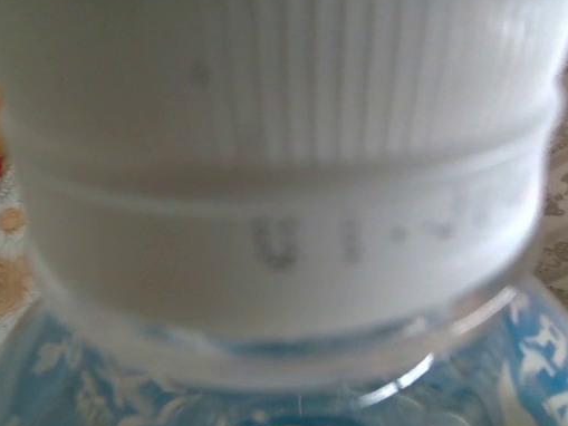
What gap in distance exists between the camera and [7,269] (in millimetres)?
316

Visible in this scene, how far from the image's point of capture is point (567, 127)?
55.5 centimetres

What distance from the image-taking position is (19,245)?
1.082 feet

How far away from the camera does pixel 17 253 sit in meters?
0.326

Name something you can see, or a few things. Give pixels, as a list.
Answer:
- blue-labelled bottle (550,378)
